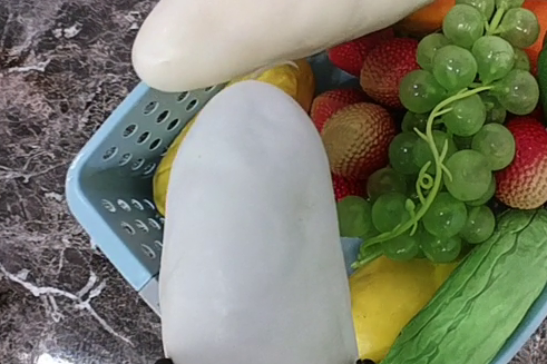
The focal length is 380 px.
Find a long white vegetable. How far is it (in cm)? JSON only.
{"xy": [259, 330], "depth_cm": 7.9}
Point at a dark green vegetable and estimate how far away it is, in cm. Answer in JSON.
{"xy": [445, 348], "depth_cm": 13.4}
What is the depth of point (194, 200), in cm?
8.7
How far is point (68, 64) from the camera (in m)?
0.258
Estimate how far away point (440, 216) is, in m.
0.139
